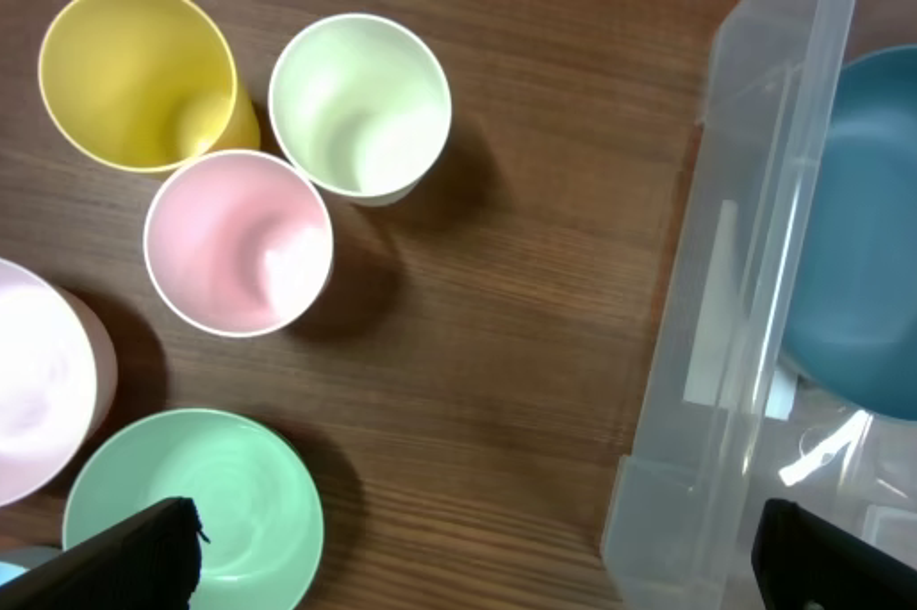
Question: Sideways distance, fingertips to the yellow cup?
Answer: left: 16.9 cm

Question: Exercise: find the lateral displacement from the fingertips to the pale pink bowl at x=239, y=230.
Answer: left: 12.9 cm

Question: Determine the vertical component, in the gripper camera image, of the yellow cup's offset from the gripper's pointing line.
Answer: up: 4.3 cm

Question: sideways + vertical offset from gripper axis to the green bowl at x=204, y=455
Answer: left: 15.1 cm, down: 13.3 cm

